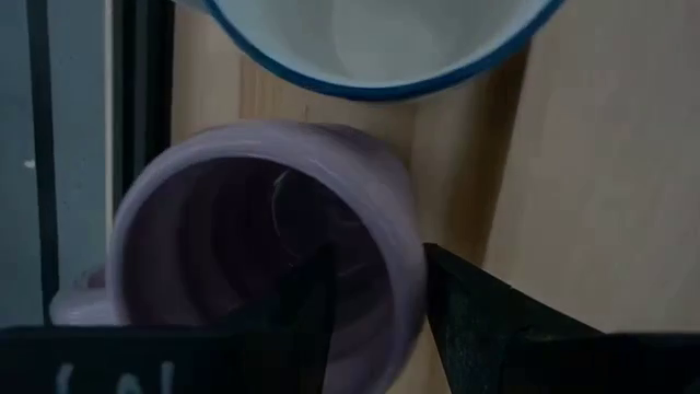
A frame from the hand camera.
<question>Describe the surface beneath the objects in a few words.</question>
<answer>Light wooden surface</answer>
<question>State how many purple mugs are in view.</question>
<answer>One purple mug</answer>
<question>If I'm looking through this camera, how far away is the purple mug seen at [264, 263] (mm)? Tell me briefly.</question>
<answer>The distance between the lens and the purple mug seen at [264, 263] is 142 millimeters.</answer>
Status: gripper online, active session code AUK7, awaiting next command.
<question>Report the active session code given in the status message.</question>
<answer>The active session code is AUK7.</answer>
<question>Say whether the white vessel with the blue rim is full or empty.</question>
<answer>It looks empty</answer>
